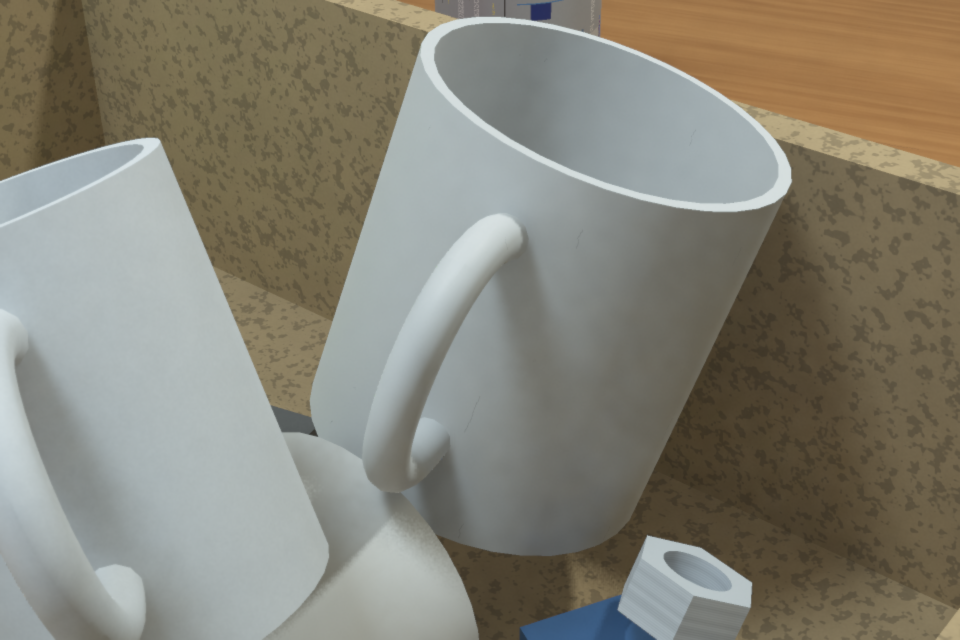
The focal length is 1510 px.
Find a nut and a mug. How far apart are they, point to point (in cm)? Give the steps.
Nut: pixel (682, 600), depth ≈ 32.2 cm
Mug: pixel (567, 293), depth ≈ 31.0 cm
Difference across the image ≈ 7.0 cm
Depth difference = 32.2 - 31.0 = 1.2 cm
Total distance = √(difference across the image² + depth difference²) = √(7.0² + 1.2²) = 7.1 cm
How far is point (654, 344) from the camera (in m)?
0.322
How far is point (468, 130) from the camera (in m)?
0.306
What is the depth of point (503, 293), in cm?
31.3
